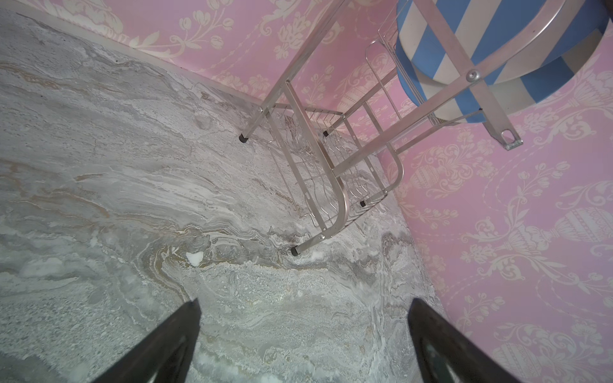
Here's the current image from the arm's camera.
[INFO] the dish rack near x=333, y=178 forward separation from the gripper tips along the approach axis (millimeters): 215
[INFO] the dish rack near x=333, y=178 L/R of the jaws: right
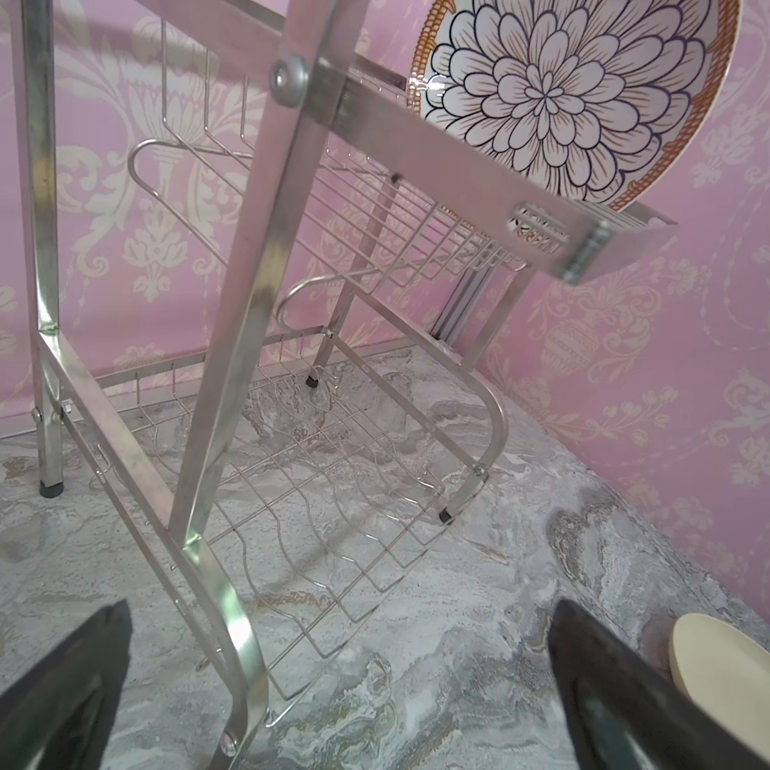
[INFO] the petal-patterned plate near x=577, y=86 forward separation from the gripper tips along the approach axis (millimeters): 295
[INFO] the rack near x=282, y=520 L/R of the jaws: left
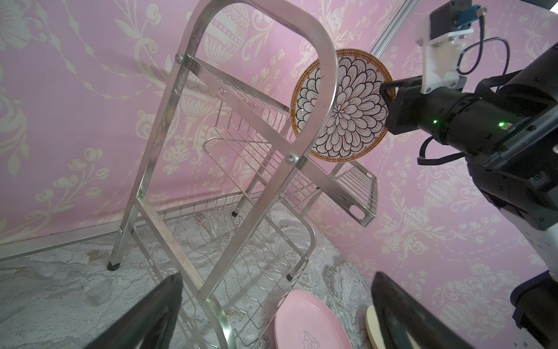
[INFO] the petal-patterned plate near x=353, y=132 forward separation from the gripper tips along the approach axis (millimeters): 337
[INFO] the petal-patterned plate near x=353, y=132 L/R of the jaws: right
